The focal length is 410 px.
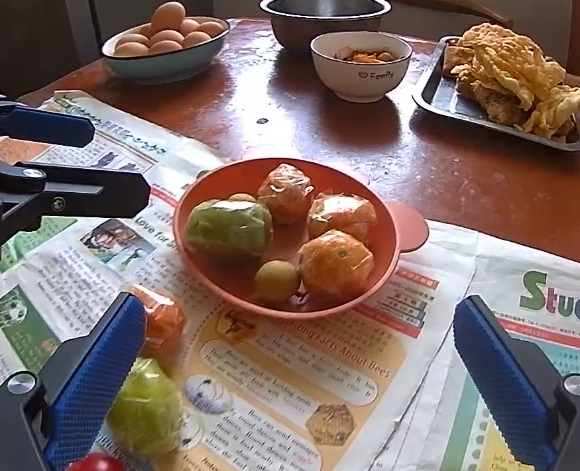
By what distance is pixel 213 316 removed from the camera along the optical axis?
0.809ft

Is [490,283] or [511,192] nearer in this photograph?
[490,283]

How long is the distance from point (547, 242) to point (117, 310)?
0.303 meters

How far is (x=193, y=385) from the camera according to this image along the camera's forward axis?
21.3 centimetres

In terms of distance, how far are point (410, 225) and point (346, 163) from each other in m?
0.115

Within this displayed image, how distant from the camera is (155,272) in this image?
0.272 metres

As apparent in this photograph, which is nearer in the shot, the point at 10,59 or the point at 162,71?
the point at 162,71

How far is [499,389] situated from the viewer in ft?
0.281

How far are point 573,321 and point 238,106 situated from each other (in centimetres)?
38.9

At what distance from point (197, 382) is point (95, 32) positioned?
35.77 inches

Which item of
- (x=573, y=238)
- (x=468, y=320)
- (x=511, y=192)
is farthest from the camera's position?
(x=511, y=192)

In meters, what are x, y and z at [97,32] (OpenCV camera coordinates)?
(-0.468, -0.474, 0.808)

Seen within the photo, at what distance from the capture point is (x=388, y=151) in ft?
1.210

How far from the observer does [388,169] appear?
1.143 ft

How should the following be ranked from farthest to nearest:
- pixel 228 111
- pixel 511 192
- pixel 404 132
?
pixel 228 111 → pixel 404 132 → pixel 511 192

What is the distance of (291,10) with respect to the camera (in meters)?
0.579

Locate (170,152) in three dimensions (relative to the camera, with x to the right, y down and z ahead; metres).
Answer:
(-0.114, -0.078, 0.369)

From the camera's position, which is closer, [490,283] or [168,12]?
[490,283]

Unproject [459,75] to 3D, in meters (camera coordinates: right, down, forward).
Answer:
(0.207, -0.191, 0.438)

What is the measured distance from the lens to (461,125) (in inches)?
15.72

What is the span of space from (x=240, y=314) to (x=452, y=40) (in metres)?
0.507

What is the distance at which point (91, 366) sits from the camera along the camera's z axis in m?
0.085

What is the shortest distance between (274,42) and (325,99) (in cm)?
22.0
